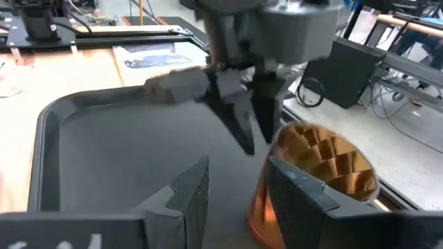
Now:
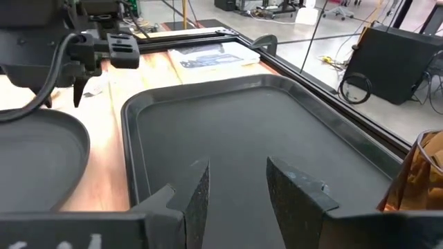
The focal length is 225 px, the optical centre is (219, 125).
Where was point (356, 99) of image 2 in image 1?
[311, 103]
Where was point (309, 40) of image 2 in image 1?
hidden
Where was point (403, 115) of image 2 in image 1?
[351, 118]
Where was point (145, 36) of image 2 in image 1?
[87, 29]
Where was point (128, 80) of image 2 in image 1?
[58, 79]
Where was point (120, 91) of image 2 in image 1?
[45, 92]
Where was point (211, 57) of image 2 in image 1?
[160, 57]
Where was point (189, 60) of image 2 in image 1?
[135, 59]
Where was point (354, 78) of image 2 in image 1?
[309, 82]
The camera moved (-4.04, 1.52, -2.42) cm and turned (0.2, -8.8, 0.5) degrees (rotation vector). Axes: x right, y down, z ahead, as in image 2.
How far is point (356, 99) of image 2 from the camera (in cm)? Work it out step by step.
Same point in image 1: (311, 103)
Lens distortion: small
With the camera's turn undone = (311, 103) rotated by (-0.2, 8.8, -0.5) degrees = (354, 101)
Parallax in x = 354 − 356 = -2 px, too small to triangulate
Depth by eye ≈ 211.5 cm
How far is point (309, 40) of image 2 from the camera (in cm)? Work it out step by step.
Same point in image 1: hidden, so can't triangulate
Depth by eye ≈ 345.9 cm
